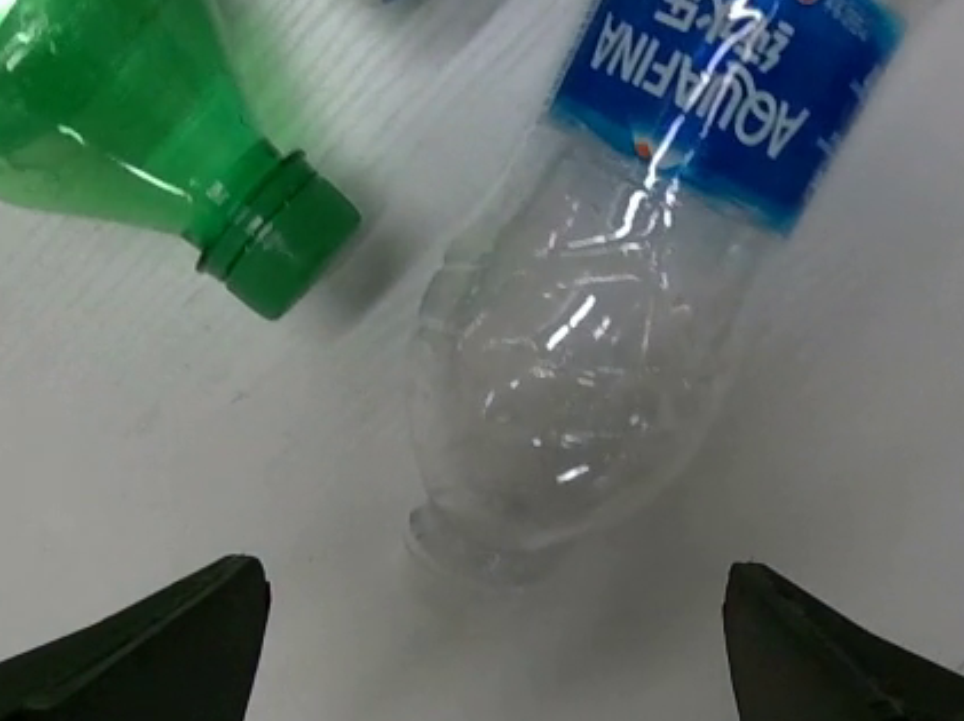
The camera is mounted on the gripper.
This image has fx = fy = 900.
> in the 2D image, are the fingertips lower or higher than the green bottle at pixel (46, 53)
In the 2D image, the fingertips appear lower than the green bottle at pixel (46, 53).
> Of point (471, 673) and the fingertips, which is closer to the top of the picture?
The fingertips are nearer the top of the picture than point (471, 673).
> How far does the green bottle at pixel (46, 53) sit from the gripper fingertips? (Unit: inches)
Around 4.5in to the green bottle at pixel (46, 53).
